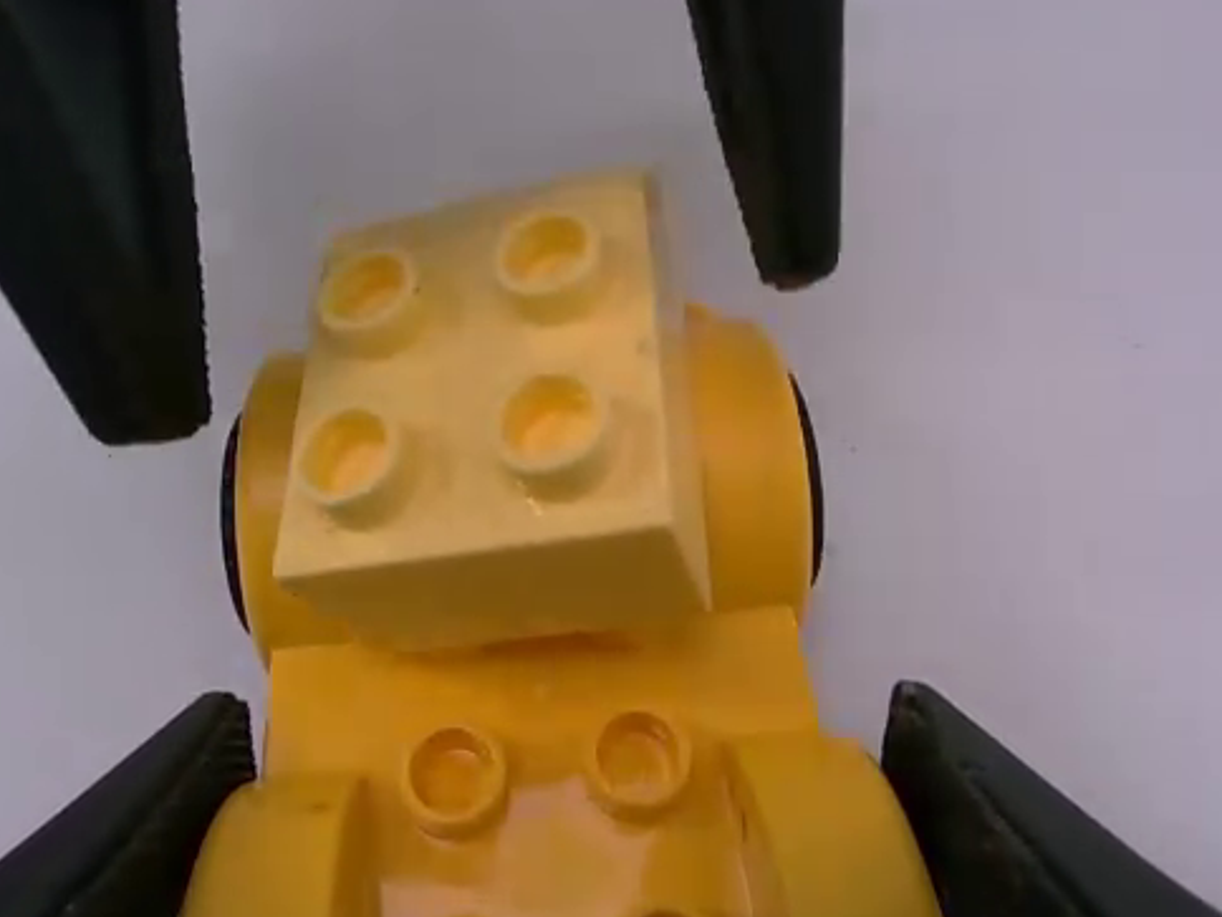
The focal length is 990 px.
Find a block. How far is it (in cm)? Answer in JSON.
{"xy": [496, 481], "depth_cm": 7.7}
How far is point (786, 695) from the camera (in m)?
0.086
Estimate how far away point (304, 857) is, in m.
0.072
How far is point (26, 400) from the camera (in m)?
0.143
